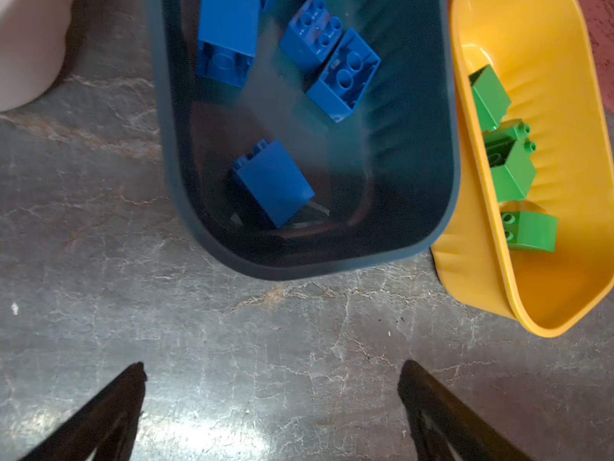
how much further forward from the jaw tips to the yellow tub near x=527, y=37
=> 0.216 m
Would the small blue brick near x=337, y=90 remain out ahead of the end effector after it moves 0.3 m forward? Yes or no?
=> no
Please state the horizontal and vertical adjustment that aligns the gripper's axis with the small blue brick near x=337, y=90.
=> right 0.048 m / up 0.087 m
